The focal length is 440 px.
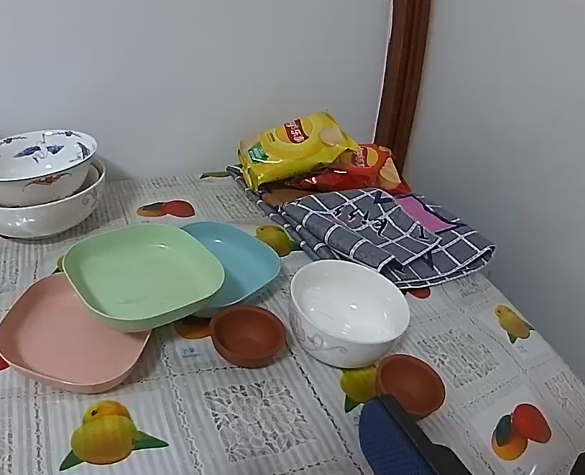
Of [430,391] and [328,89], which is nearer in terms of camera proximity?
[430,391]

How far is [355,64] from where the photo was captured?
81.5cm

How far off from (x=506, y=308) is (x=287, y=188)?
1.253ft

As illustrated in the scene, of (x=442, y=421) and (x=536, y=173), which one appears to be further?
(x=536, y=173)

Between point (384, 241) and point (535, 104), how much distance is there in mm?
357

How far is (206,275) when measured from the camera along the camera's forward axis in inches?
16.72

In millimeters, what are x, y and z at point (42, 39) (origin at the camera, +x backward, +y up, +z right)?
(-524, 303, -342)

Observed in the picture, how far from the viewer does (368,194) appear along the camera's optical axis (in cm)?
64.5

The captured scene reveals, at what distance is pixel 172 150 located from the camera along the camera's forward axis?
0.717 m

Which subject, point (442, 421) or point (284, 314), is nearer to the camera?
point (442, 421)

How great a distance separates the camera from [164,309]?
0.393 metres

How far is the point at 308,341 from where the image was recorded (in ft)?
1.284

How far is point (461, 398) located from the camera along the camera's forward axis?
0.409 m

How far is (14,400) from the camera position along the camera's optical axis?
0.302 m

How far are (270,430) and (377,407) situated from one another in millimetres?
263

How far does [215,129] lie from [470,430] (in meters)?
0.598

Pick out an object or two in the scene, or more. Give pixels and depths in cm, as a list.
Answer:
- white bowl [348,312]: 46.5 cm

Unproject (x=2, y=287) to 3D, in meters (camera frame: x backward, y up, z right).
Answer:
(-0.412, -0.053, -0.318)
